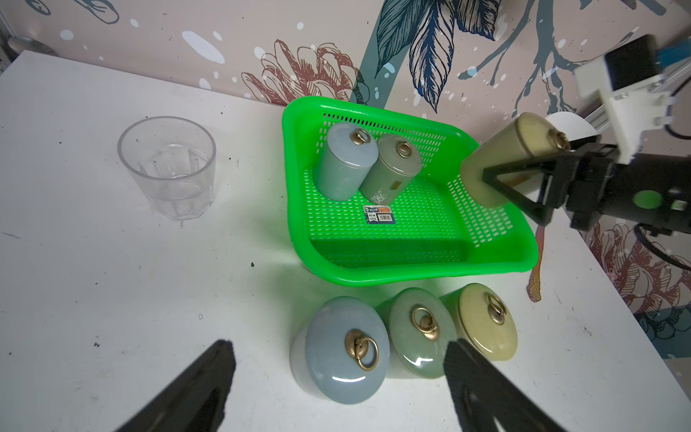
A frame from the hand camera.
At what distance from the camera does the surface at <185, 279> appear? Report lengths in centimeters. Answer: 26.7 cm.
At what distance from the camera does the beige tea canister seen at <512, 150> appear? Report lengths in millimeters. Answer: 262 mm.
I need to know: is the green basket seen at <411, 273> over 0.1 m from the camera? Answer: Yep.
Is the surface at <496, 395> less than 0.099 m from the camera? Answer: Yep.
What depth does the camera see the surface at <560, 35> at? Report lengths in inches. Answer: 19.5 in.
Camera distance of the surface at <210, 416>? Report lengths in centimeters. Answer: 8.0 cm.
